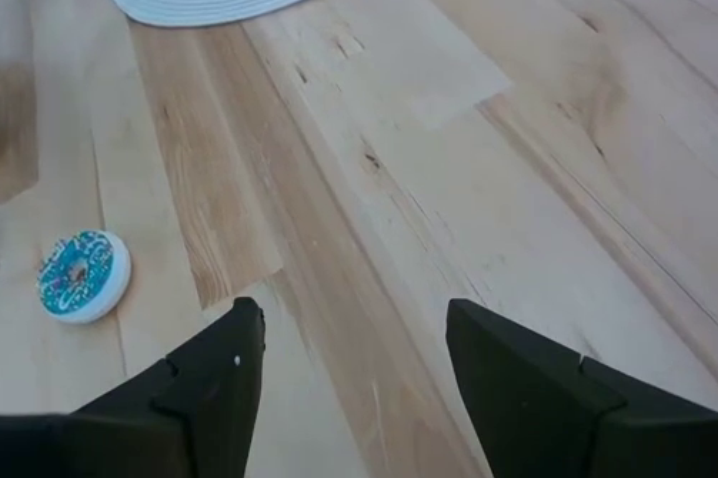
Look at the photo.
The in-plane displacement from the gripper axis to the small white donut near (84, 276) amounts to 12 cm to the left and 4 cm down.
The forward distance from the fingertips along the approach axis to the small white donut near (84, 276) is 11 cm.
